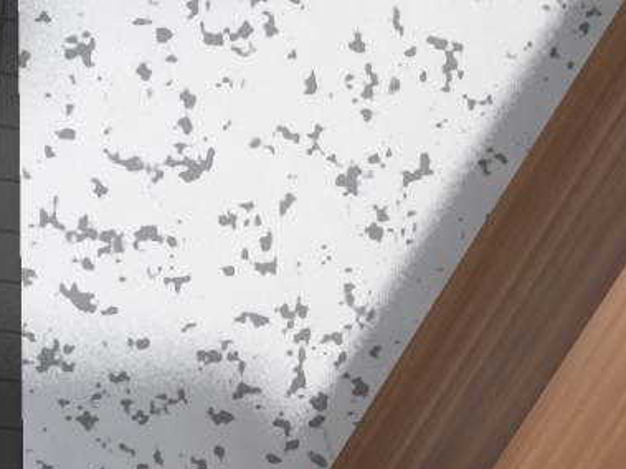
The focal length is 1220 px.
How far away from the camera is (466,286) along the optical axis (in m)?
0.209

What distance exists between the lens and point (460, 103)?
21.3cm

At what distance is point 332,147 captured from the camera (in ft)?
0.692

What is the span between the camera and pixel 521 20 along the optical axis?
0.212 meters

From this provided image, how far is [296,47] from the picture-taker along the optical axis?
207 millimetres

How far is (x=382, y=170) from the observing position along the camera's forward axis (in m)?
0.213

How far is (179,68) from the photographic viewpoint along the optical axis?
0.205 metres

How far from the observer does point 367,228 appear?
8.44 inches

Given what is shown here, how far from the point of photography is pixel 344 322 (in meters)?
0.217
